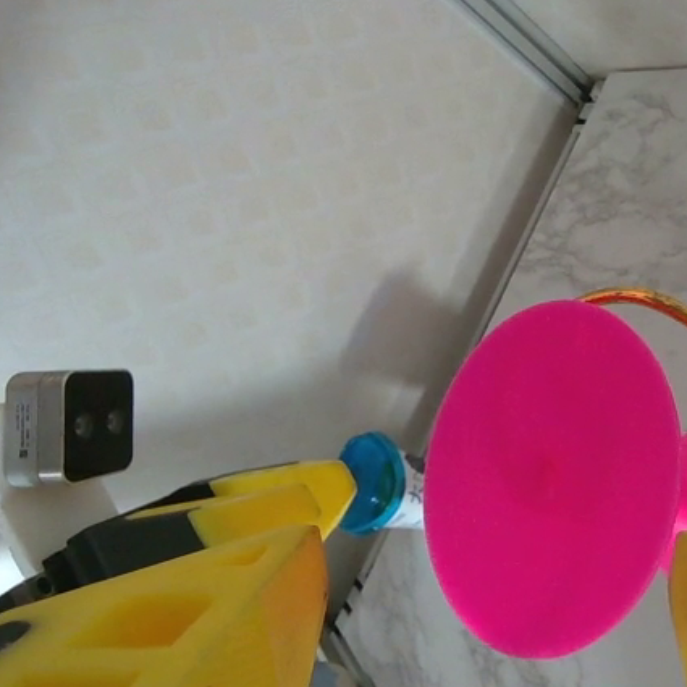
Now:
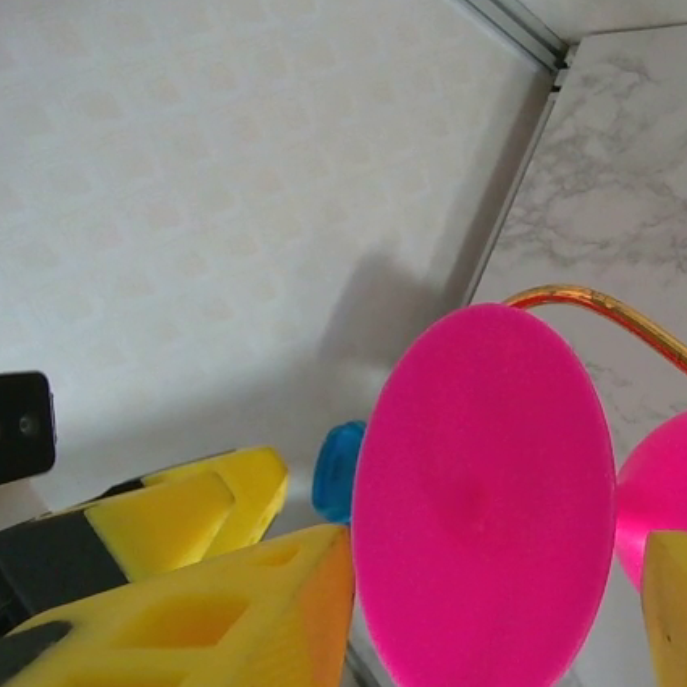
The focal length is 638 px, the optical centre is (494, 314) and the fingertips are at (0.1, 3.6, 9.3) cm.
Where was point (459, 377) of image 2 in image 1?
[537, 363]
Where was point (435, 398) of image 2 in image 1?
[513, 382]
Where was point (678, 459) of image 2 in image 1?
out of view
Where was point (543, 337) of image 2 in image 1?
[616, 328]
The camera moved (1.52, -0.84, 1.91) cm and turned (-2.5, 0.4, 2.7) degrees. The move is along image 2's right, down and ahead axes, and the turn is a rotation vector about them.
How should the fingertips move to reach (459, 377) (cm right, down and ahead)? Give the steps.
Match in image 1: (537, 363)
Lens distortion: small
Corrected for the turn = (537, 363) rotated by (2.5, -0.4, -2.7) degrees = (534, 333)
Shift in x = 534 − 459 = 75 px
Pixels from centre = 534 − 494 = 40 px
Depth = (focal length × move right − pixels from centre × move ahead) ÷ shift = (638 × 1.52 − 40 × 1.91) ÷ 75 = (969.76 − 76.4) ÷ 75 = 893.36 ÷ 75 = 11.9 cm
Right of the camera = (x − centre x) × depth ÷ focal length = (459 − 494) × 11.9 ÷ 638 = -0.7 cm
Down from the camera = (y − centre y) × depth ÷ focal length = (377 − 314) × 11.9 ÷ 638 = 1.2 cm
Offset = (right, down, depth) − fingertips = (-0.7, 1.2, 11.9) − (0.1, 3.6, 9.3) = (-0.8, -2.4, 2.6) cm
Would closing now pinch that exact spot? no
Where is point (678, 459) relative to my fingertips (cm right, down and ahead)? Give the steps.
Match in image 1: out of view, so can't triangulate
Depth by eye ≈ 17.3 cm
Right of the camera = (x − centre x) × depth ÷ focal length = (678 − 494) × 17.3 ÷ 638 = 5.0 cm
Down from the camera = (y − centre y) × depth ÷ focal length = (459 − 314) × 17.3 ÷ 638 = 3.9 cm
Offset = (right, down, depth) − fingertips = (5.0, 3.9, 17.3) − (0.1, 3.6, 9.3) = (4.9, 0.3, 8.0) cm
Would closing now pinch that exact spot? no
